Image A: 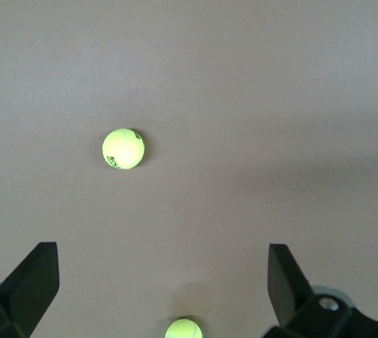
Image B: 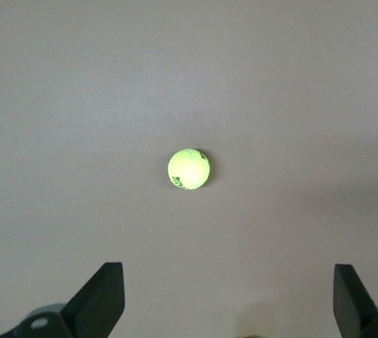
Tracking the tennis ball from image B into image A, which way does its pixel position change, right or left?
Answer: left
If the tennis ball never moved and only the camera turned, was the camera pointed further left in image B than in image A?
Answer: yes
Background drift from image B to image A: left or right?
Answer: left
